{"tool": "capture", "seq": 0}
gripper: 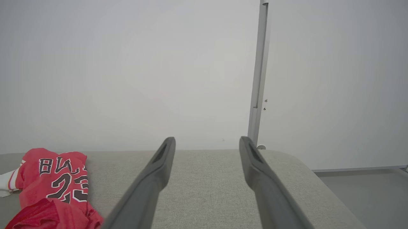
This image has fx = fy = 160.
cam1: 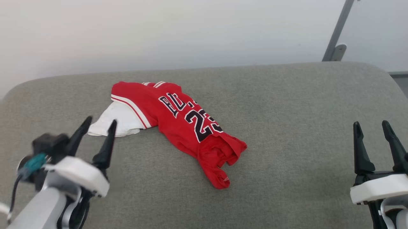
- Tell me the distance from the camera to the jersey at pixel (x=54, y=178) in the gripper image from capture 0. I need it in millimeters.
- 311 millimeters
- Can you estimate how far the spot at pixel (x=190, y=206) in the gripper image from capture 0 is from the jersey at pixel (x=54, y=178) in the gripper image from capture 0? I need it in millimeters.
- 280 millimeters
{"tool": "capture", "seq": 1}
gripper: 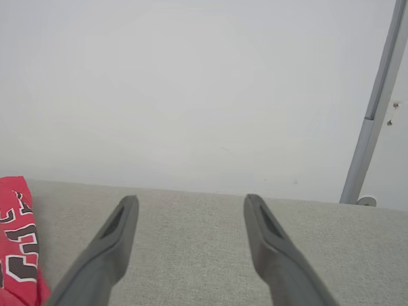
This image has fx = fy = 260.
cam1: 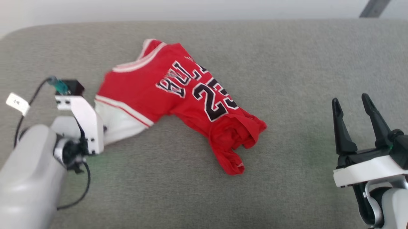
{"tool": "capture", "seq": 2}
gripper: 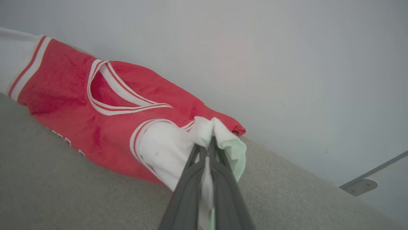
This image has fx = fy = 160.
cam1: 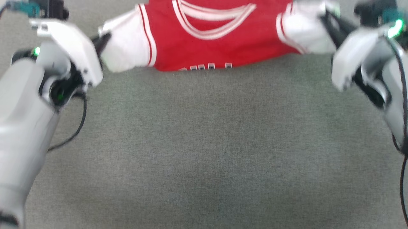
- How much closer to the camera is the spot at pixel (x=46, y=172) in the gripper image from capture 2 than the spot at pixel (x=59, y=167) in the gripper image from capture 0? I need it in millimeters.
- 131 millimeters
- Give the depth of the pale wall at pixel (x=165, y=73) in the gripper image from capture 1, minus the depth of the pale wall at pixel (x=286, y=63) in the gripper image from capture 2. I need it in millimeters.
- 197 millimeters
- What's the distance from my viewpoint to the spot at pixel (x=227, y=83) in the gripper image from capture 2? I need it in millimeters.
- 389 millimeters
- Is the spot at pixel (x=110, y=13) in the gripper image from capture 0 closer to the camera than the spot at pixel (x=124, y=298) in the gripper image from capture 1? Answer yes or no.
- no
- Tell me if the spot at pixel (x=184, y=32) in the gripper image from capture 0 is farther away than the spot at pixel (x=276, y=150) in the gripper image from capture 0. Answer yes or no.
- no
